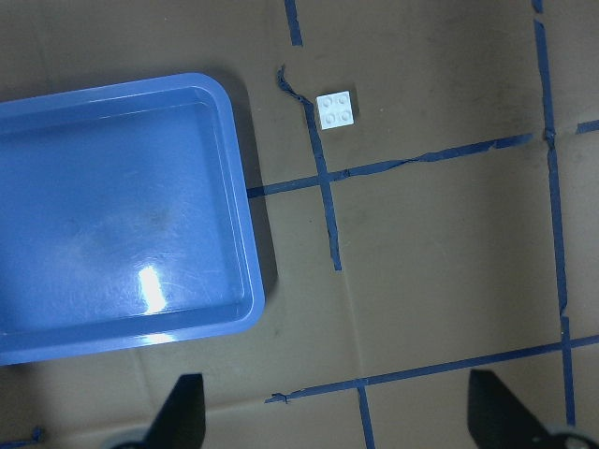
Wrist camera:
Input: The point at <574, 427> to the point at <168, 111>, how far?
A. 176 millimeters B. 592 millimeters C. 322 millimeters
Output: B
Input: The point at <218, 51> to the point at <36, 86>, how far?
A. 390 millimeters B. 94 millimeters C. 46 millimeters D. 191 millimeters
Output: D
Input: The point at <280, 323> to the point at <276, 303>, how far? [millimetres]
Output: 24 millimeters
